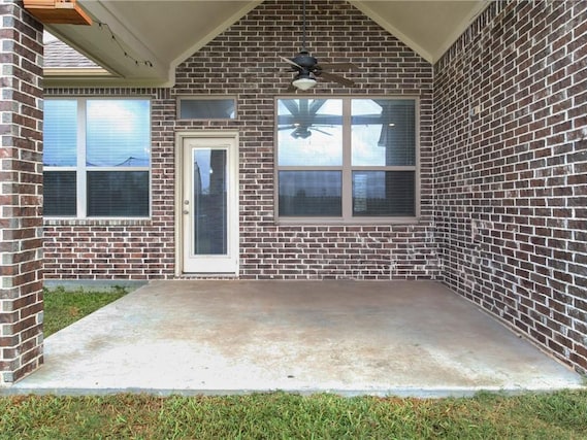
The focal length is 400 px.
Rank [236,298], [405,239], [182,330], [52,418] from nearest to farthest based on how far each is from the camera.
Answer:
1. [52,418]
2. [182,330]
3. [236,298]
4. [405,239]

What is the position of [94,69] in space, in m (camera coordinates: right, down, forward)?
(-2.68, -2.03, 5.43)

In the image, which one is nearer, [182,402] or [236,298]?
[182,402]

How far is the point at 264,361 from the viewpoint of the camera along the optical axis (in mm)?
2904

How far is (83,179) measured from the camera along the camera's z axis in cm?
591

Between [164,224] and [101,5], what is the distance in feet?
9.69

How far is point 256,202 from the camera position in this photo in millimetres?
5914

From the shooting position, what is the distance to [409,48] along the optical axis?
583cm

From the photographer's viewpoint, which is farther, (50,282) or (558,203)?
(50,282)

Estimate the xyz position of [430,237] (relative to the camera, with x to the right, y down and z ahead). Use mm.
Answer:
(2029, 260, 5804)

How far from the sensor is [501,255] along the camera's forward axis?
3863 millimetres

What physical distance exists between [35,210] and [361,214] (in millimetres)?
4185

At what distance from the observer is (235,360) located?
2.93m

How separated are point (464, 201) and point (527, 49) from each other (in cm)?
186

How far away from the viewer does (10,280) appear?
2.61m

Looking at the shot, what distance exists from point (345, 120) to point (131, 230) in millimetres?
3532

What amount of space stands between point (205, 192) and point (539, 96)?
173 inches

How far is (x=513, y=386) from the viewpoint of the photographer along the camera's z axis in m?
2.46

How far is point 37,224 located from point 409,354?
9.38 feet

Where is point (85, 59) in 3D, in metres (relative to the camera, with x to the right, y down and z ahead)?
(-2.85, -2.20, 5.53)

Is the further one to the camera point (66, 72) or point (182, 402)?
point (66, 72)

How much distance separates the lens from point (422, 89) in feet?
19.2

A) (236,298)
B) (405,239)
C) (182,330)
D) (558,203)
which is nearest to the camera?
(558,203)
